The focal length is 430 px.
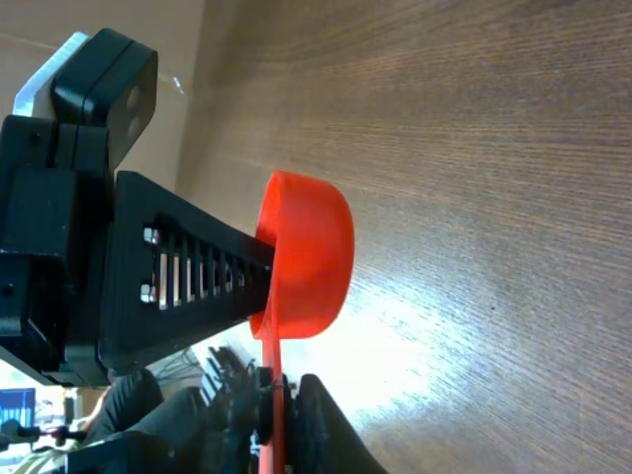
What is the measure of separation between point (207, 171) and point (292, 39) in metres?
0.26

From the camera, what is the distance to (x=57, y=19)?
2.083 feet

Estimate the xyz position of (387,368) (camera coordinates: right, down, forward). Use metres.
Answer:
(0.045, 0.084, 0.280)

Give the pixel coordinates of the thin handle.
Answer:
[273,356]

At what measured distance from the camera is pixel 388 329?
0.28 metres

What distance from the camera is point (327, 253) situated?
146 mm

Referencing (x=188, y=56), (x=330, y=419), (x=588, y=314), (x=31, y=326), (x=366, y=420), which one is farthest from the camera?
(x=188, y=56)

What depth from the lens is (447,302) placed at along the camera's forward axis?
0.25 m

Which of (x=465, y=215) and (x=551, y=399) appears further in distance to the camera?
(x=465, y=215)

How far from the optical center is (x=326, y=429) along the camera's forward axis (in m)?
0.07

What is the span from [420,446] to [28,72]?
0.74 metres

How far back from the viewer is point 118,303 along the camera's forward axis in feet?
0.41

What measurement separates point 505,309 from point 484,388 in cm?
4.2

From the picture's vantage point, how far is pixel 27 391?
1997mm

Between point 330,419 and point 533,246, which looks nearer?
point 330,419

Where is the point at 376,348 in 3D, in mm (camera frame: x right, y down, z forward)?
(40, 74, 290)

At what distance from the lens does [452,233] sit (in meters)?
0.25

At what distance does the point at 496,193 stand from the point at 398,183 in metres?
0.07
